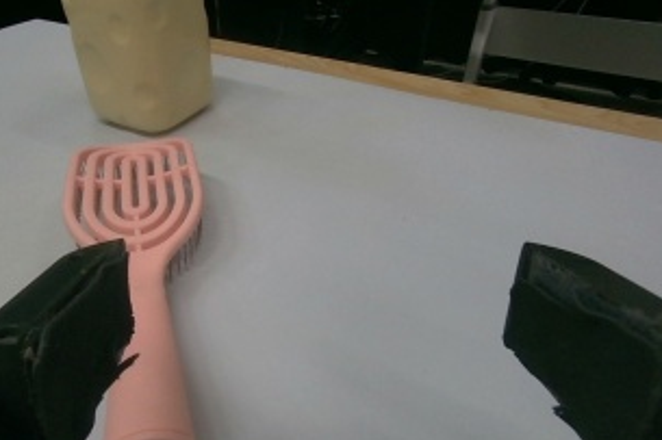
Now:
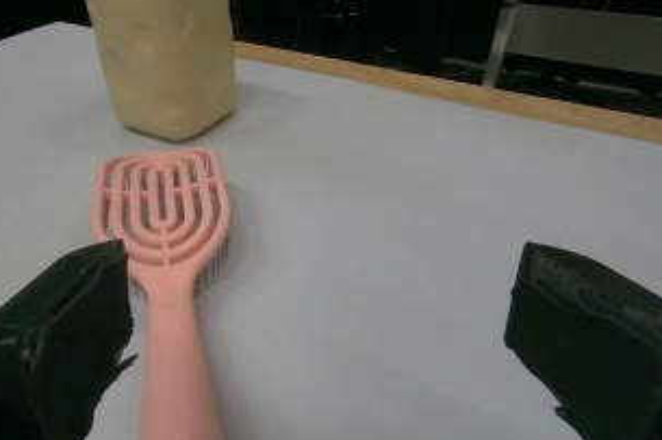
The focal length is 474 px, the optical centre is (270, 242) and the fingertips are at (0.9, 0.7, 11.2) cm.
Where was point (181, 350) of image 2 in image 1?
[151, 330]
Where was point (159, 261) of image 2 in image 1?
[131, 246]
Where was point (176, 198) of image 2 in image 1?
[149, 186]
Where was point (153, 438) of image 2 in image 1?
[120, 415]
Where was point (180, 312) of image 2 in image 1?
[151, 295]
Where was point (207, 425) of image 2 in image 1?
[173, 400]
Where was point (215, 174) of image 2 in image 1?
[189, 163]
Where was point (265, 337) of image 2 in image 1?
[238, 321]
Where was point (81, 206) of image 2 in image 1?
[56, 199]
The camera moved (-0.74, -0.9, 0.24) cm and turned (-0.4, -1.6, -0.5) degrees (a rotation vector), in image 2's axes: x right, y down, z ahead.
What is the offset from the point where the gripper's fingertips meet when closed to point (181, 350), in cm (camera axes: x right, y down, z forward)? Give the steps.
In image 1: (151, 330)
Lens distortion: small
With the camera's turn undone = (151, 330) rotated by (0.4, 1.6, 0.5) degrees = (164, 325)
Disparity in y = 325 - 350 = -25 px
Pixels from centre = 325 - 242 = 83 px
Depth = (focal length × move down - pixels from centre × move ahead) / disparity = (474 × (-0.9) - 83 × 0.24) / (-25) = (-426.6 - 19.92) / (-25) = -446.52 / (-25) = 17.9 cm
Right of the camera = (x - centre x) × depth / focal length = (181 - 270) × 17.9 / 474 = -3.4 cm
Down from the camera = (y - centre y) × depth / focal length = (350 - 242) × 17.9 / 474 = 4.1 cm
From the fingertips = (right, down, depth) - fingertips = (-3.4, 4.1, 17.9) - (0.9, 0.7, 11.2) = (-4.3, 3.4, 6.7) cm
If I closed now, would that point be between the fingertips? no
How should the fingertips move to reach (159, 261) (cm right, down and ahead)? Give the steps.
In image 1: (131, 246)
Lens distortion: small
With the camera's turn undone = (131, 246) rotated by (0.4, 1.6, 0.5) degrees = (145, 242)
Disparity in y = 242 - 261 = -19 px
Pixels from centre = 242 - 242 = 0 px
Depth = (focal length × move down - pixels from centre × move ahead) / disparity = (474 × (-0.9) - 0 × 0.24) / (-19) = (-426.6 - 0) / (-19) = -426.6 / (-19) = 22.5 cm
Right of the camera = (x - centre x) × depth / focal length = (159 - 270) × 22.5 / 474 = -5.3 cm
Down from the camera = (y - centre y) × depth / focal length = (261 - 242) × 22.5 / 474 = 0.9 cm
From the fingertips = (right, down, depth) - fingertips = (-5.3, 0.9, 22.5) - (0.9, 0.7, 11.2) = (-6.2, 0.2, 11.3) cm
If I closed now, would that point be between the fingertips? no
